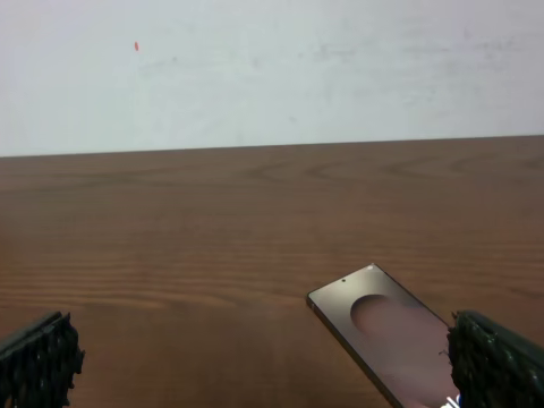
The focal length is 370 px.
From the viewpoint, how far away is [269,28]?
0.52 metres

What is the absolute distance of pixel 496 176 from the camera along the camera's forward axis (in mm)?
498

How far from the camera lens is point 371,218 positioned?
16.60 inches

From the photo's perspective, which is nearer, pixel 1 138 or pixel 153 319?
pixel 153 319

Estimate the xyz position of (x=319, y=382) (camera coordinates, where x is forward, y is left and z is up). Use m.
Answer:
(0.254, -0.032, -0.123)

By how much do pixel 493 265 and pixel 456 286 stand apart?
51mm

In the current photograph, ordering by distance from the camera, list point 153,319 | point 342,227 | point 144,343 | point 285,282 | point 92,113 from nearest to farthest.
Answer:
1. point 144,343
2. point 153,319
3. point 285,282
4. point 342,227
5. point 92,113

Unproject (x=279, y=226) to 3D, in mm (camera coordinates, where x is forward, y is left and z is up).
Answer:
(413, -8, -25)

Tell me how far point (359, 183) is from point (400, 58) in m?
0.21

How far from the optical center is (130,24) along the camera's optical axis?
0.51 meters

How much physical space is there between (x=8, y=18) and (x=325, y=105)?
0.47 metres

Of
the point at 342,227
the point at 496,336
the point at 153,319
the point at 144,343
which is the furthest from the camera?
the point at 342,227

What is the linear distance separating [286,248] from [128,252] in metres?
0.17

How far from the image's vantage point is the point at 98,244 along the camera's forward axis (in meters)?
0.39

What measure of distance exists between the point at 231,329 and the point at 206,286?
2.20 inches

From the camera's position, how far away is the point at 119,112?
0.57 metres

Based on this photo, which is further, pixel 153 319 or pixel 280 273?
pixel 280 273

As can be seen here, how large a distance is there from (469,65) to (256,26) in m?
0.32

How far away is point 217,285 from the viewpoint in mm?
336

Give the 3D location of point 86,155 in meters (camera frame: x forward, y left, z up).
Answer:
(0.600, 0.308, 0.080)

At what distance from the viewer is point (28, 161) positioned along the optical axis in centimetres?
58.5

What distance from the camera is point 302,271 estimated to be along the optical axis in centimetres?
35.0

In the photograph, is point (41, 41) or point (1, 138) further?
point (1, 138)
